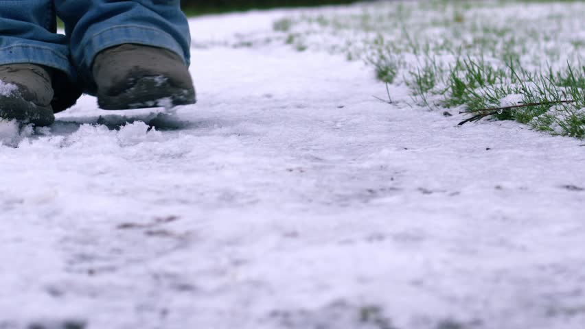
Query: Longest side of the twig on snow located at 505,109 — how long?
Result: around 14.2 centimetres
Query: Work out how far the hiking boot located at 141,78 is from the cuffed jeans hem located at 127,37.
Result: It comes to 8.1 centimetres.
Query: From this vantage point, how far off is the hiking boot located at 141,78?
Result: 107.5 centimetres, roughly.
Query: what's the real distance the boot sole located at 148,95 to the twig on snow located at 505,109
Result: I'd say 42.9 centimetres.
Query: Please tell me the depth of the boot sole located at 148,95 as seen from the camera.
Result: 108.2 centimetres.
